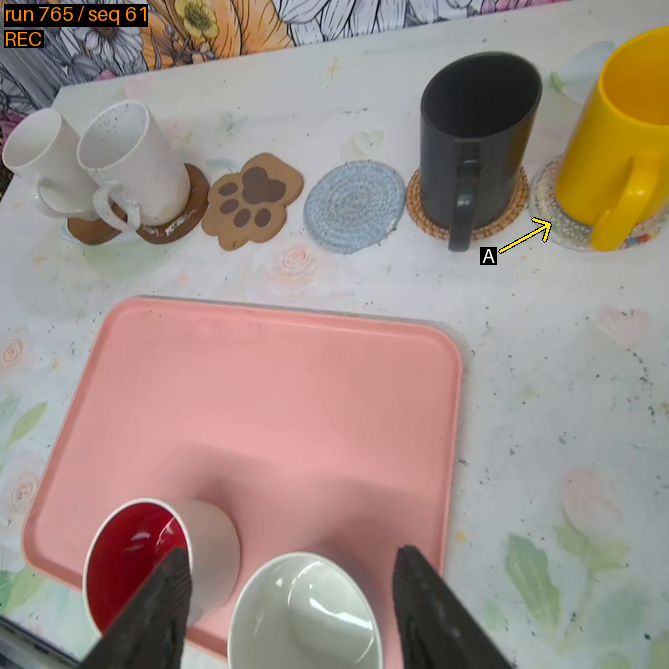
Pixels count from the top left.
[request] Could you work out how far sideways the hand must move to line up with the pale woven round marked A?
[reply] Should be 22.7 cm to the right.
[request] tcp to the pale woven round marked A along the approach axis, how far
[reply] 27.3 cm more.
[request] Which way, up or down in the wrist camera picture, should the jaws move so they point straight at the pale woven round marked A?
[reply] It's up.
